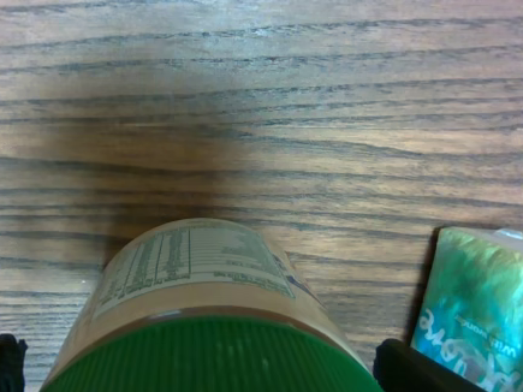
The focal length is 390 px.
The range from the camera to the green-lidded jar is 2.0 in.
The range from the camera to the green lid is 1.9 in.
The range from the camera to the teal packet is 3.8 in.
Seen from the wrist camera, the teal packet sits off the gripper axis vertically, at 0.3 in up.
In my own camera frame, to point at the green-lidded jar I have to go up.
